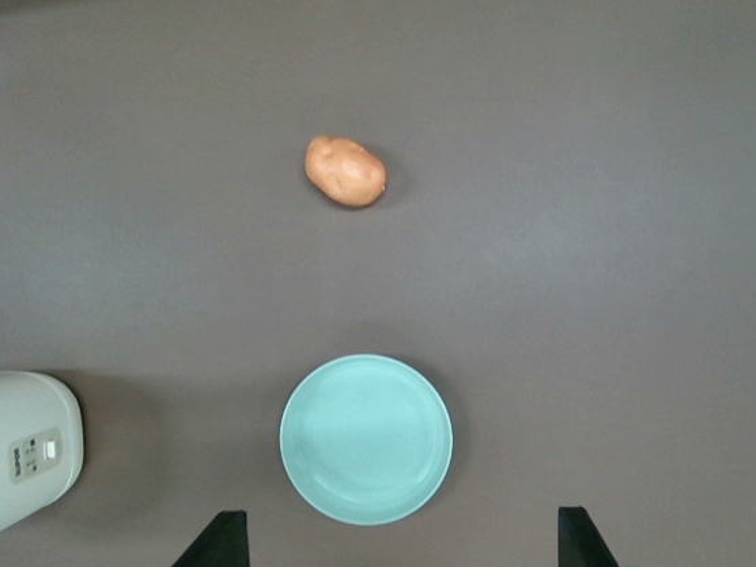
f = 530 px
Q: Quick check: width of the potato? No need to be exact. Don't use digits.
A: Nine centimetres.
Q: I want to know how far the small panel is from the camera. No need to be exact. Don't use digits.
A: Fifty-four centimetres.
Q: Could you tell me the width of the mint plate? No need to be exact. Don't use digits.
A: Twenty centimetres.
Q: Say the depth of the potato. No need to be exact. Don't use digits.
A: Fifty-six centimetres.
